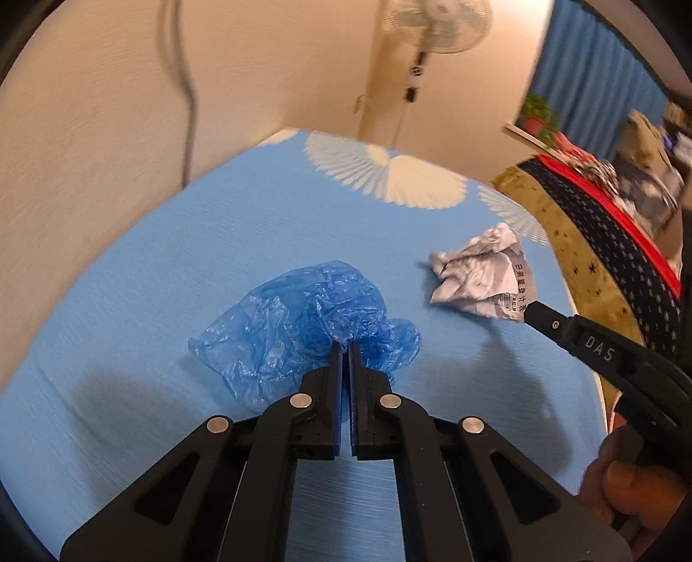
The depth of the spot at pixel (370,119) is 124 cm.
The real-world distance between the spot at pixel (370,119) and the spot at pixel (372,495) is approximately 150 cm.
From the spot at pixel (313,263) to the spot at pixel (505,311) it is 15 cm.
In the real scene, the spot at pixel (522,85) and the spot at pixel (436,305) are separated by 152 cm, point to point.
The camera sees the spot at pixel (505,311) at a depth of 18 cm.
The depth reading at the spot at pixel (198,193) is 23 cm.
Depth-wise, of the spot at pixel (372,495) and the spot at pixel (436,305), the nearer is the spot at pixel (372,495).
